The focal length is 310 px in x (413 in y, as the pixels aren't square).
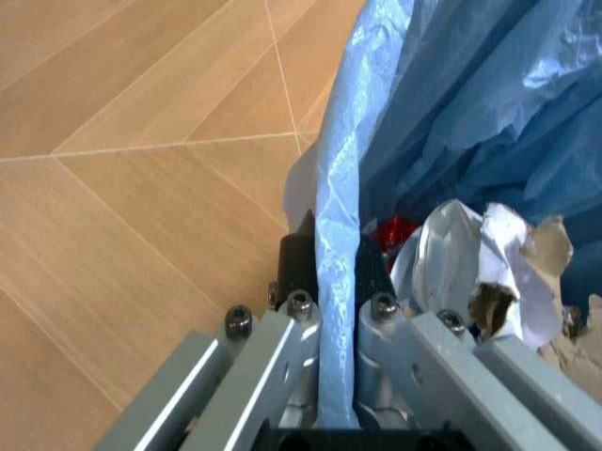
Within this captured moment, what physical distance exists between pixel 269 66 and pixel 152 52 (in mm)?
229

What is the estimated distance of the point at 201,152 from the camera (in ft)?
1.727

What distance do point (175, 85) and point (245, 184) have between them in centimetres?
21.1

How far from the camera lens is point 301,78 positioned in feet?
2.082

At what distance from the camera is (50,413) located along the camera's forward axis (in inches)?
14.11

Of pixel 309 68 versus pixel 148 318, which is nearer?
pixel 148 318

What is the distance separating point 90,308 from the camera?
0.407m

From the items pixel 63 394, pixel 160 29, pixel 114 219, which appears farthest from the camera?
pixel 160 29

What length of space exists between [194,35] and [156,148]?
0.764 ft

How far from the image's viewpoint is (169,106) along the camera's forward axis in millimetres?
551

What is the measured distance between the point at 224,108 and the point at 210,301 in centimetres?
28.0

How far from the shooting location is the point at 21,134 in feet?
1.587

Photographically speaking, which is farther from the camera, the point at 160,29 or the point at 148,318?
the point at 160,29

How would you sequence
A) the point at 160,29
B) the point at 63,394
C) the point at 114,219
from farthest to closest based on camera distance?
the point at 160,29, the point at 114,219, the point at 63,394

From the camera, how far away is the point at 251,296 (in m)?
0.449

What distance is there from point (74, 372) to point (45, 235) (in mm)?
161

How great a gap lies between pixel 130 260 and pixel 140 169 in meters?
0.121

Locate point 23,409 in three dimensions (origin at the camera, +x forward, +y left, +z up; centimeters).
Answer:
(35.6, 32.2, -16.0)

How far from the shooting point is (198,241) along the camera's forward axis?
467 mm

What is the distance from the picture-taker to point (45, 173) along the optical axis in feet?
1.530

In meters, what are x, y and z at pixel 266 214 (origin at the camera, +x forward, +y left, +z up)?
(0.503, 0.052, 0.016)

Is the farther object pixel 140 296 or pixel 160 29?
pixel 160 29

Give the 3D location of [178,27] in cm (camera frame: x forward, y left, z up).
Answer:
(63.1, 25.0, 31.2)
